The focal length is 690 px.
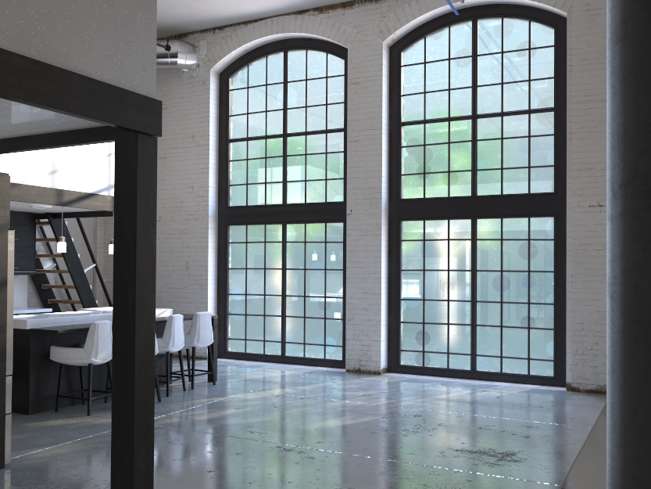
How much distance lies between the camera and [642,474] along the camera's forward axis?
1512 millimetres

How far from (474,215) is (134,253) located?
22.2ft

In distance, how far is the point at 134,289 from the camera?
3540 millimetres

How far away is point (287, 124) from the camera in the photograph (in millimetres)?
11025

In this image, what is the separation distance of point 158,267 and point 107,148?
3443mm

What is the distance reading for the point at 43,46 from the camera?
304cm

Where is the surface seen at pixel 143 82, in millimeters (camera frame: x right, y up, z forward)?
(-958, 850, 3624)

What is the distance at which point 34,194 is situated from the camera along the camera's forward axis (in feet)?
24.9

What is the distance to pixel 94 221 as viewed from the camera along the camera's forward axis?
1218 cm

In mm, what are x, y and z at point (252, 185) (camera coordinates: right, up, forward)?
(-1201, 956, 11287)

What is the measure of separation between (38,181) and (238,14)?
15.1 ft

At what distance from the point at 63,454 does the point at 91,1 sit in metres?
3.66

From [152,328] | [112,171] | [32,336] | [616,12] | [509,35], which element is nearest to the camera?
[616,12]

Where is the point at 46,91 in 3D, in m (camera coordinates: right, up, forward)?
(-1.23, 0.67, 3.02)

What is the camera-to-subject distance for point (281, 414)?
7068 millimetres

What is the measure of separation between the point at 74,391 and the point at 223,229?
4.68 m

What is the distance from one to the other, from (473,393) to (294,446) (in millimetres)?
3362

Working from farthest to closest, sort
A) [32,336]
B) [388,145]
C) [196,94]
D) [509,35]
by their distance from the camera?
[196,94], [388,145], [509,35], [32,336]

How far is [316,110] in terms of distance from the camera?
1080cm

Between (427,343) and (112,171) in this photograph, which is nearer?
(112,171)

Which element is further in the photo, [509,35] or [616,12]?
[509,35]

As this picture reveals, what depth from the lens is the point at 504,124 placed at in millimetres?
9510

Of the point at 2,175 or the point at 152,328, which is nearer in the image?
the point at 152,328
